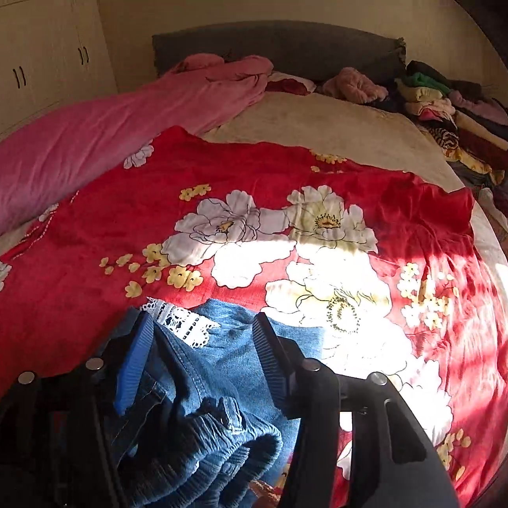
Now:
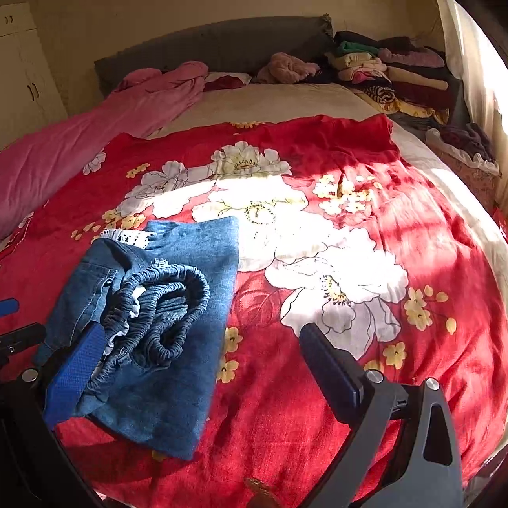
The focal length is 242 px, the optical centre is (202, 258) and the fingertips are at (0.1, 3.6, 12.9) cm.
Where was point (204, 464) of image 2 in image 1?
out of view
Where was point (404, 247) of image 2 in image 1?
[461, 387]
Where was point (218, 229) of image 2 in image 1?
[303, 346]
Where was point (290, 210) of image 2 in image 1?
[374, 314]
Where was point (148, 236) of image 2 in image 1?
[208, 328]
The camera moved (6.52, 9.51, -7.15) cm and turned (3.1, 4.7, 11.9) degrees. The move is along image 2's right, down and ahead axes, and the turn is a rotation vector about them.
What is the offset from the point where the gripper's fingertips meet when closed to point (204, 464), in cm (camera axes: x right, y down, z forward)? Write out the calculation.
In image 1: out of view, so can't triangulate
Depth ≈ 12.7 cm
Right of the camera ≈ 0.2 cm
Down from the camera ≈ 14.9 cm
From the fingertips = (right, down, depth) - fingertips = (0.2, 14.9, 12.7) - (0.1, 3.6, 12.9) = (0.1, 11.3, -0.2) cm
Would the fingertips close on that exact spot? no
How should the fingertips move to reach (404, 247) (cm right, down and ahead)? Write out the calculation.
In image 1: (461, 387)
Lens distortion: too large to triangulate
Depth ≈ 19.3 cm
Right of the camera ≈ 21.9 cm
Down from the camera ≈ -1.2 cm
From the fingertips = (right, down, depth) - fingertips = (21.9, -1.2, 19.3) - (0.1, 3.6, 12.9) = (21.8, -4.8, 6.4) cm
Would the fingertips close on that exact spot? no
